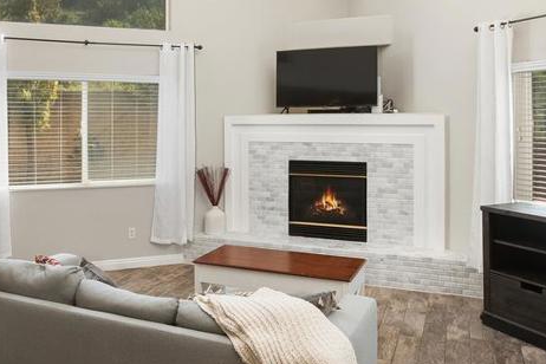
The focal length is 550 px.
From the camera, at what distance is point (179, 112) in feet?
18.4

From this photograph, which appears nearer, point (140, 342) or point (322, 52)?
point (140, 342)

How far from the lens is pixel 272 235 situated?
587cm

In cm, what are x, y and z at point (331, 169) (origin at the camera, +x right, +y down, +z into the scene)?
(57, -15, 571)

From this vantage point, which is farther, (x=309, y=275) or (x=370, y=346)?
(x=309, y=275)

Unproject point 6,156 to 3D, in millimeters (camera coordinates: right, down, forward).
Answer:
(-2475, -237, 4914)

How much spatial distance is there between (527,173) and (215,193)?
114 inches

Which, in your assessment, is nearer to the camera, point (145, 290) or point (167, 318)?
point (167, 318)

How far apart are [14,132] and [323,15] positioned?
360 centimetres

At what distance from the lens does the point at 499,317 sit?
14.1 ft

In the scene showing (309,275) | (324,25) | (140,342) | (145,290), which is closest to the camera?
(140,342)

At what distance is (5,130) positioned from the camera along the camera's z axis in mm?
4874

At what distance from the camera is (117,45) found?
5373mm

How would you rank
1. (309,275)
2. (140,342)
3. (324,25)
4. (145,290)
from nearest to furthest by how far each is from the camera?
(140,342)
(309,275)
(145,290)
(324,25)

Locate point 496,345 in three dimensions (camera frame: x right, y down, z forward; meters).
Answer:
(1.47, 1.07, 4.04)

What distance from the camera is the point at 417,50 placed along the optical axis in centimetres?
549

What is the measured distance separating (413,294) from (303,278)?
1.51m

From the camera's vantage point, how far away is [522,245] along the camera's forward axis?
13.7 feet

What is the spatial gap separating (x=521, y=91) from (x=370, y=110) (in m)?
1.43

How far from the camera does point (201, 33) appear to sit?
5770mm

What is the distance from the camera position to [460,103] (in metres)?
5.08

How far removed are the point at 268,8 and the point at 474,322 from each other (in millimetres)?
3710

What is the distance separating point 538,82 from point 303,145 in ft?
7.17
